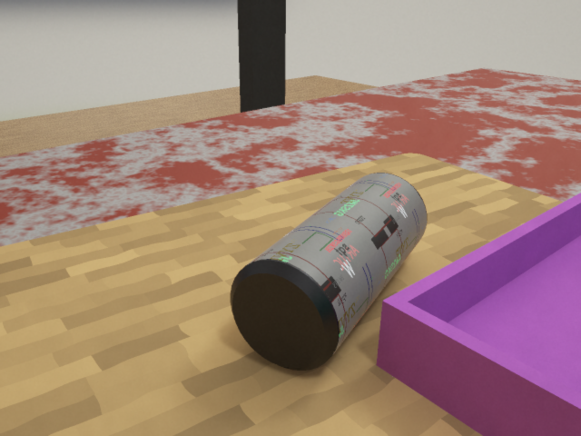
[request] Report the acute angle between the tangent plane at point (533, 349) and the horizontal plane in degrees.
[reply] 0
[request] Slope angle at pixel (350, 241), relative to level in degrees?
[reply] 31
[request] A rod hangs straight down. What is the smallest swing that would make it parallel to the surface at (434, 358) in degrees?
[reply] 0
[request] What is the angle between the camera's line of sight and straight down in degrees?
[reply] 66
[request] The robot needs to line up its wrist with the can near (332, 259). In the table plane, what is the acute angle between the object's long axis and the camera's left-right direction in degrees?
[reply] 61
